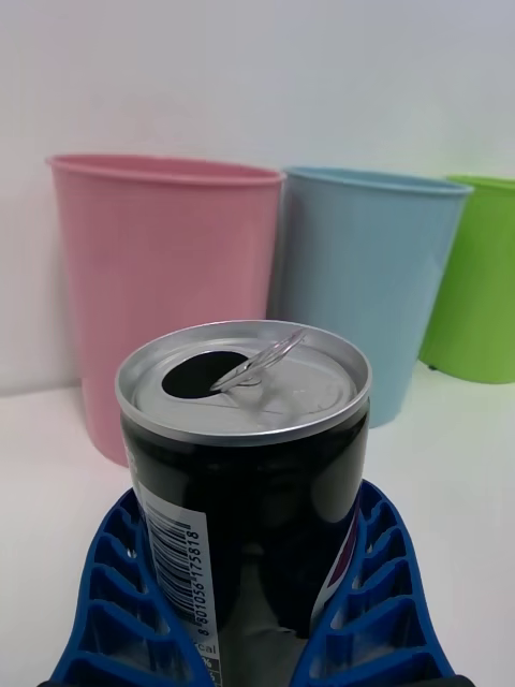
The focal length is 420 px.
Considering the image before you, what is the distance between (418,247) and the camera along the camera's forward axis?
12.91 inches

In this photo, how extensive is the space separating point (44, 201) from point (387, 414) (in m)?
0.37

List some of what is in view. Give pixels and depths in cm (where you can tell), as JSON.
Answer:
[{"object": "pink bin", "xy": [160, 279], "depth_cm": 26.3}, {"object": "light blue bin", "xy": [370, 267], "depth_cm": 33.4}, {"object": "can", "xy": [247, 462]}]

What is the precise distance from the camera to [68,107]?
33.5cm

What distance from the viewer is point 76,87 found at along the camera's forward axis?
33.2cm

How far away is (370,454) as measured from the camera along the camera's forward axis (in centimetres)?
37.6

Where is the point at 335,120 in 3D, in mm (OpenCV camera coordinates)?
(82, -232, 433)

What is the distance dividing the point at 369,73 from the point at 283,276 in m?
0.24

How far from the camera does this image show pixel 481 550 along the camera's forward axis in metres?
0.29

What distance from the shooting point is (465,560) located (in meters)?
0.28

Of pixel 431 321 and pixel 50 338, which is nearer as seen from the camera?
pixel 50 338

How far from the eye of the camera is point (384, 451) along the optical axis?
1.253 feet

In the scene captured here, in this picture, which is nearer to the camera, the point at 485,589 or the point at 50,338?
the point at 485,589

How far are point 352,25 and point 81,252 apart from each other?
13.64 inches

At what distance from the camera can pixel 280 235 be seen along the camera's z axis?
38.0cm

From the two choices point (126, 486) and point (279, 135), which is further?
point (279, 135)

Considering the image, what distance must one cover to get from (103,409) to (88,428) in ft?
0.16

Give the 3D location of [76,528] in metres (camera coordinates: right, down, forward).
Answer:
(-0.121, 0.124, 0.283)
